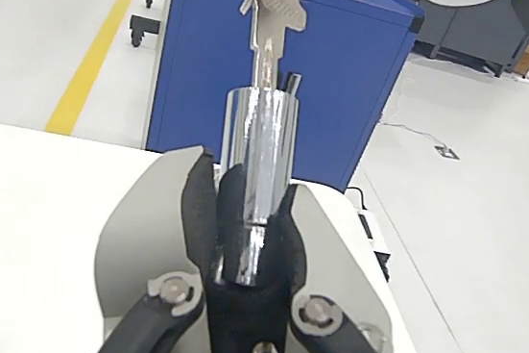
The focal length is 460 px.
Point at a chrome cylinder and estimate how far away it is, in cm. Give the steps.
Location: (261, 119)
Opposite edges: (242, 284), (264, 88)
Apparent size = √((264 − 242)² + (284 − 88)²) = 197 px
Real size ≈ 5.0 cm
Distance from the camera = focal length × real size ÷ apparent size = 460 × 5.0 ÷ 197 = 11.7 cm
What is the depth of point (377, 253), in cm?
157.6
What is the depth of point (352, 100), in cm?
126.1
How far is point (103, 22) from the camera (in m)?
2.819
